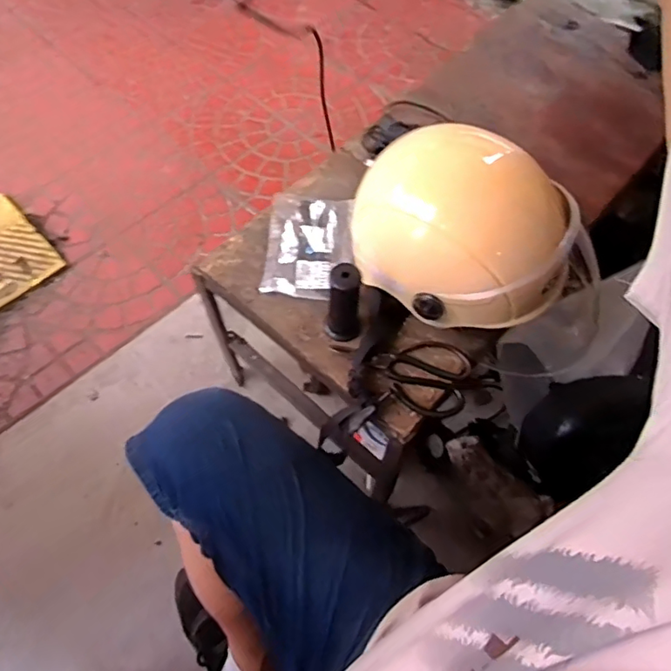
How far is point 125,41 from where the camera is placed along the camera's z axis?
153.8cm

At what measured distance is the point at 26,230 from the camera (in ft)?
3.887

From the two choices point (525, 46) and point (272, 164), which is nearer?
point (525, 46)

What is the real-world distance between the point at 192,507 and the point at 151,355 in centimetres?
53.8

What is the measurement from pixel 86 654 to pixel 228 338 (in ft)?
1.750

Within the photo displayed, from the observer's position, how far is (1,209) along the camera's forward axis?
1228mm

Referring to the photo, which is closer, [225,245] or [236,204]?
[225,245]

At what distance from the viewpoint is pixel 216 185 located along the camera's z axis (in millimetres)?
1270

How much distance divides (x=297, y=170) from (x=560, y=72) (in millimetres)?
608

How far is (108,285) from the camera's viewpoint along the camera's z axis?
3.688 ft

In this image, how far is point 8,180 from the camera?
50.72 inches

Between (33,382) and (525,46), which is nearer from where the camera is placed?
(525,46)

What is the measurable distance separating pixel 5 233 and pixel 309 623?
104.5 cm

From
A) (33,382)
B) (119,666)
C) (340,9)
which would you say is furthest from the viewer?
(340,9)

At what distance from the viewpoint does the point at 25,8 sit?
64.78 inches

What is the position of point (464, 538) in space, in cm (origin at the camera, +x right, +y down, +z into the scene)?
(21.7, 34.2, 94.2)

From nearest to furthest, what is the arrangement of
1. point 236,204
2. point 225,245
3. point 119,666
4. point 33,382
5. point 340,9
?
point 225,245 < point 119,666 < point 33,382 < point 236,204 < point 340,9

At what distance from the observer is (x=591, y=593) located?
0.798 ft

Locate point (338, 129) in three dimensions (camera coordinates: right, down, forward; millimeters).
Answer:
(7, -505, 1369)

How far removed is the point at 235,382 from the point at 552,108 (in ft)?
2.306

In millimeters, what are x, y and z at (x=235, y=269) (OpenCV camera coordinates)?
(-127, -84, 714)

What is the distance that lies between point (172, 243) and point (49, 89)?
63.9 cm

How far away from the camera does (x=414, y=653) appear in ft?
1.179
